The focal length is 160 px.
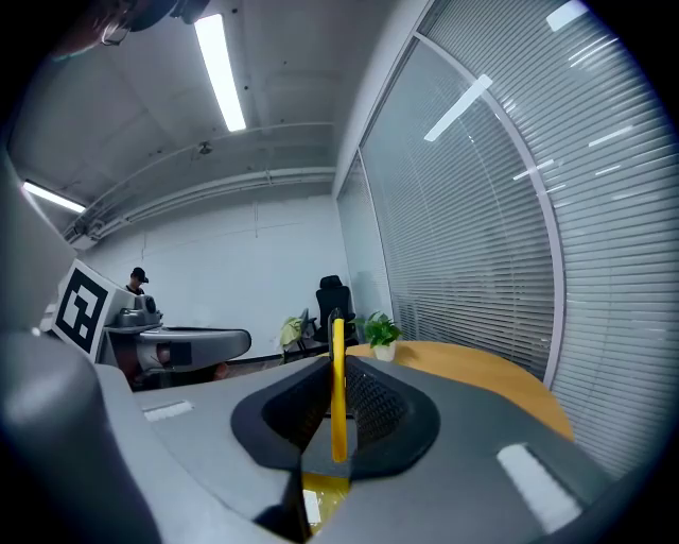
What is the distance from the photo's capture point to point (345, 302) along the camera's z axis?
2352 mm

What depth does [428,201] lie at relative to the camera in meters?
0.768

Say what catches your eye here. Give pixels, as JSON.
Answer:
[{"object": "yellow utility knife", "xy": [337, 398]}]

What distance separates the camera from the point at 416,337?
40.43 inches

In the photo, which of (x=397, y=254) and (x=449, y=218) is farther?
(x=397, y=254)

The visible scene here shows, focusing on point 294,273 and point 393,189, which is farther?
point 294,273

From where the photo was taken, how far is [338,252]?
2564 millimetres

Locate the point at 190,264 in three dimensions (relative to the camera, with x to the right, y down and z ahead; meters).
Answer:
(-2.583, -0.168, 2.183)

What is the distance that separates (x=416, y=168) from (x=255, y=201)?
262.4 centimetres

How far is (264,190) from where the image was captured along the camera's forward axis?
8.223ft

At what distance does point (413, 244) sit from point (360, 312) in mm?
1407

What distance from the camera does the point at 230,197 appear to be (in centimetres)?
239.6

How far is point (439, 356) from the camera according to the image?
1.885 ft

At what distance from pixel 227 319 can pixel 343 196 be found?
2.622 metres

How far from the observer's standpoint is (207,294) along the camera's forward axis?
221.2 centimetres

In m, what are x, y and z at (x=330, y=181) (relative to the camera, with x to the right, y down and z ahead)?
(-0.147, -1.532, 2.433)

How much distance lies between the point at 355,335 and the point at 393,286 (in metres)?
1.461

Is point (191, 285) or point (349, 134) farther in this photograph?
point (191, 285)
